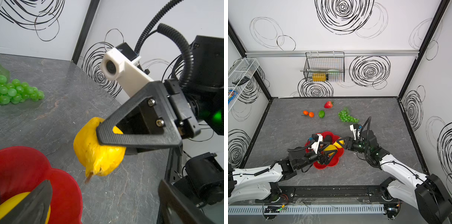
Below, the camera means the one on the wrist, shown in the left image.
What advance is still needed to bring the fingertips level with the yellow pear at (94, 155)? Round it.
Roughly 0.02 metres.
